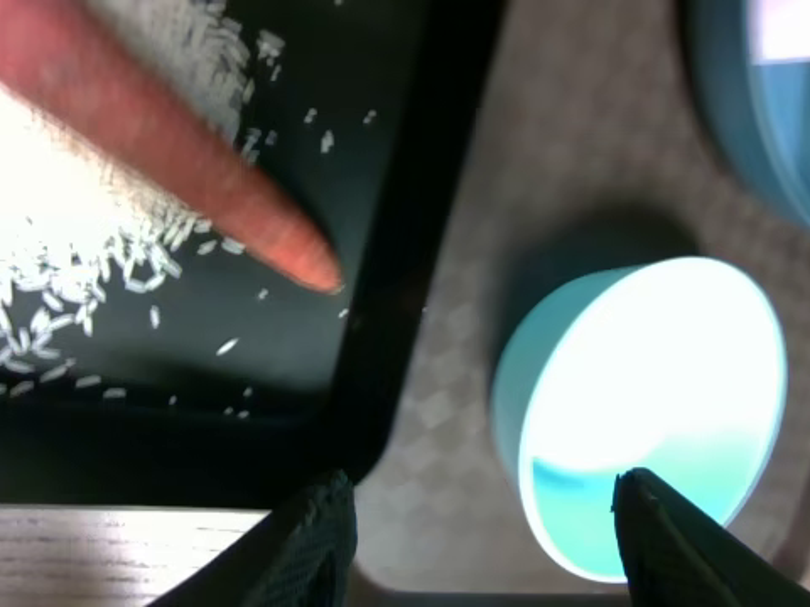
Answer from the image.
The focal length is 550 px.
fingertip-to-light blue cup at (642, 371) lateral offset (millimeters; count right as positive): +73
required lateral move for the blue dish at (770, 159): right
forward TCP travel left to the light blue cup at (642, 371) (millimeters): 136
